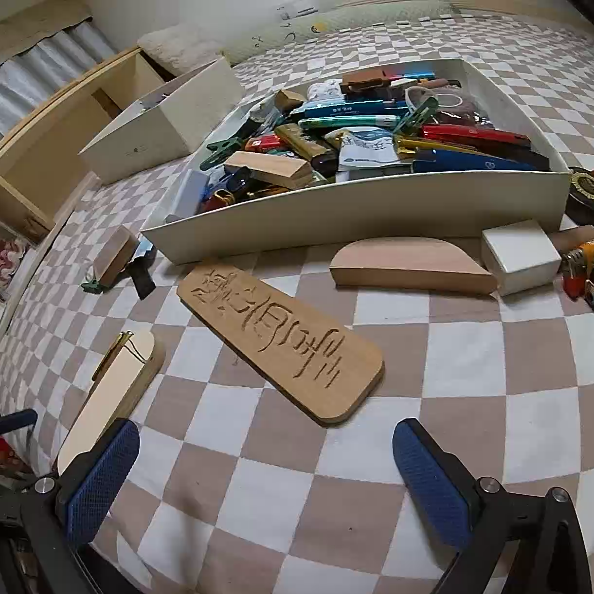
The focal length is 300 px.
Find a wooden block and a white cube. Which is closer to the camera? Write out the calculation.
Wooden block: pixel (317, 361), depth ≈ 14.0 cm
White cube: pixel (517, 253), depth ≈ 10.4 cm
Compare the depths: 10.4 < 14.0
Closer to the camera: white cube
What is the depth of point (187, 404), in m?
0.171
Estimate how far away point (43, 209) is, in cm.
67.7
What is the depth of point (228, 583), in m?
0.101
